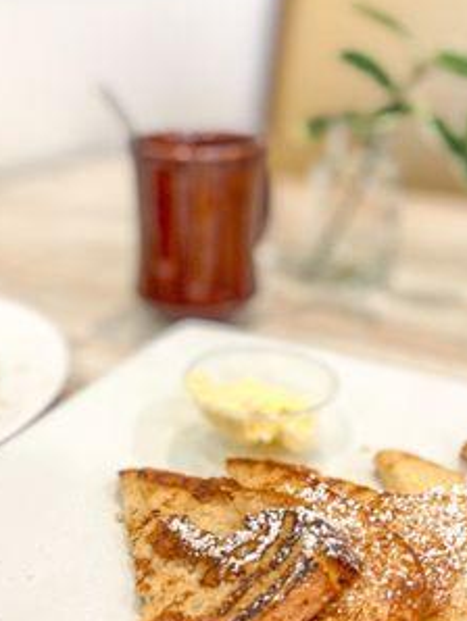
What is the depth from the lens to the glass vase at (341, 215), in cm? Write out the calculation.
Edges: (376, 131), (349, 284)
Real size across the line of sight ≈ 10.5 cm
Apparent size = √((376 − 349)² + (284 − 131)²) = 155 px
Focal length ≈ 790 px
Distance from the camera = focal length × real size ÷ apparent size = 790 × 10.5 ÷ 155 = 53.5 cm
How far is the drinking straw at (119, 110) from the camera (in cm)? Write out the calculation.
Edges: (101, 83), (135, 137)
Real size across the line of sight ≈ 3.6 cm
Apparent size = √((135 − 101)² + (137 − 83)²) = 64 px
Distance from the camera = focal length × real size ÷ apparent size = 790 × 3.6 ÷ 64 = 44.4 cm
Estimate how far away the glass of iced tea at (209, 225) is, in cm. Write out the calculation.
Edges: (200, 132), (200, 317)
Real size across the line of sight ≈ 10.0 cm
Apparent size = 317 − 132 = 185 px
Distance from the camera = focal length × real size ÷ apparent size = 790 × 10.0 ÷ 185 = 42.7 cm
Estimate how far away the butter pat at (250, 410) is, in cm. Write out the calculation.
Edges: (190, 394), (315, 418)
Real size across the line of sight ≈ 5.2 cm
Apparent size = √((315 − 190)² + (418 − 394)²) = 127 px
Distance from the camera = focal length × real size ÷ apparent size = 790 × 5.2 ÷ 127 = 32.3 cm
